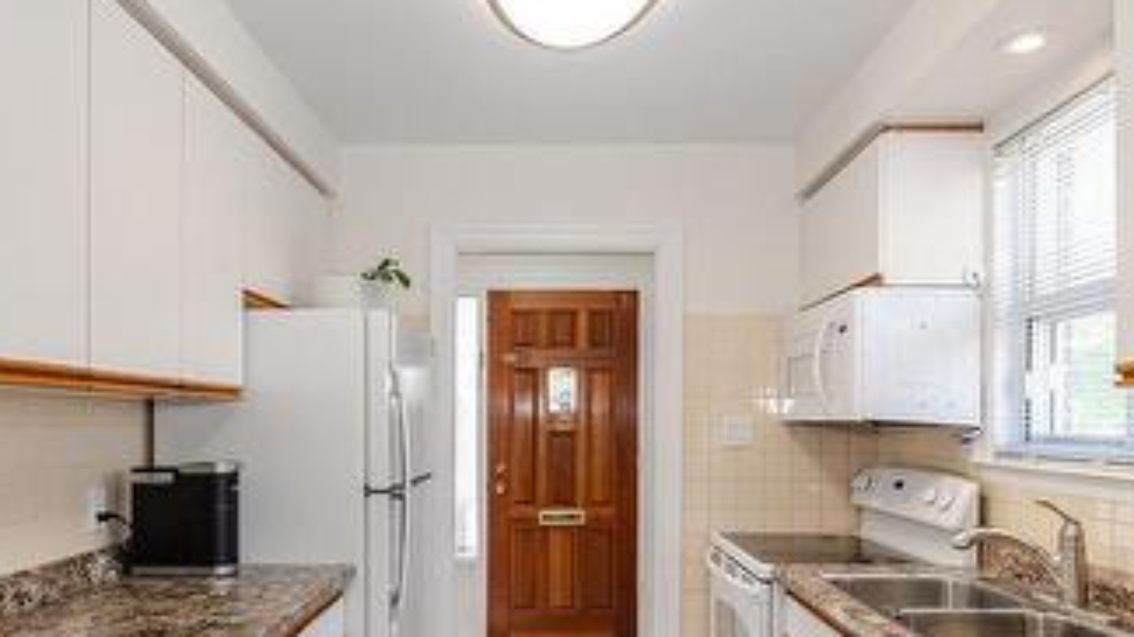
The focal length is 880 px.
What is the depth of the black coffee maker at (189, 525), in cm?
235.0
